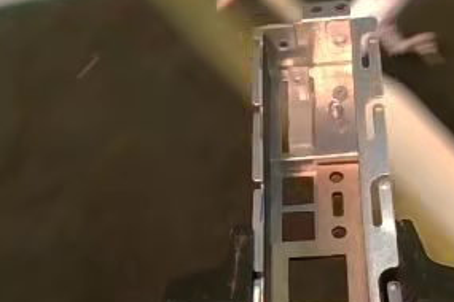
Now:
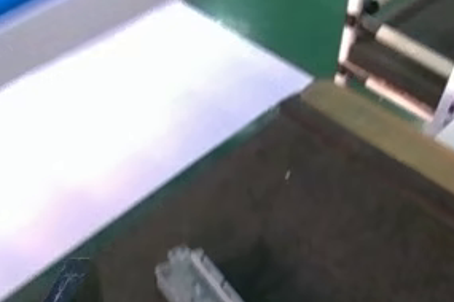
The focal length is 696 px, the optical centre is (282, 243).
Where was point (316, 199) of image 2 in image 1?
[118, 109]
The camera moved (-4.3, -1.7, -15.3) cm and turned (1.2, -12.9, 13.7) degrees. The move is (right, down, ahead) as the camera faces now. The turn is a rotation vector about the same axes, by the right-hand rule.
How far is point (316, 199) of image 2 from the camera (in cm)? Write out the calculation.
In image 1: (118, 109)
Lens distortion: small
Without the rotation = (118, 109) rotated by (-1.2, 12.9, -13.7) degrees = (252, 151)
Parallax in x = 252 - 316 = -64 px
Pixels from centre = 252 - 282 = -30 px
Depth = (focal length · move right - pixels from centre · move ahead) / parallax = (696 · (-4.3) - (-30) · (-15.3)) / (-64) = (-2992.8 - 459) / (-64) = -3451.8 / (-64) = 53.9 cm
